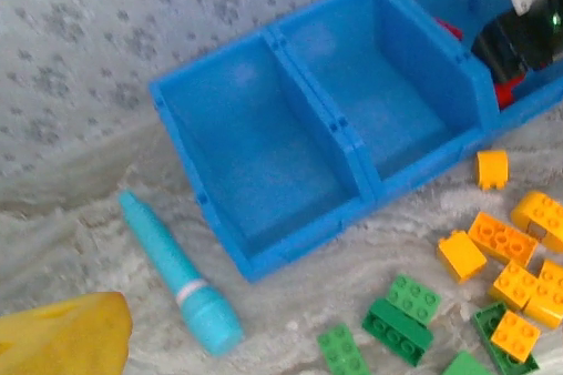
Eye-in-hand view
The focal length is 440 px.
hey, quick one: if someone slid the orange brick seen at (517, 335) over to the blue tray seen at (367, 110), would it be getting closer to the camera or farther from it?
Farther.
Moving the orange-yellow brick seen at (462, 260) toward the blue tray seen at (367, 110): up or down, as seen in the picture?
Up.
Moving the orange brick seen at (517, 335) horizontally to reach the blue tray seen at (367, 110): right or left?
Left.
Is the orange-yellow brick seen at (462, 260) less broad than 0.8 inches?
No.
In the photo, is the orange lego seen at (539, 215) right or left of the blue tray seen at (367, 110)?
Right.
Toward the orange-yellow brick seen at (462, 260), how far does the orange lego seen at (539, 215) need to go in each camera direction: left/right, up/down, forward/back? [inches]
3.1 inches to the left, 1.7 inches down and 0.2 inches back.
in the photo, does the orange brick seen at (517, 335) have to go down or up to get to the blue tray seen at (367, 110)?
Up.
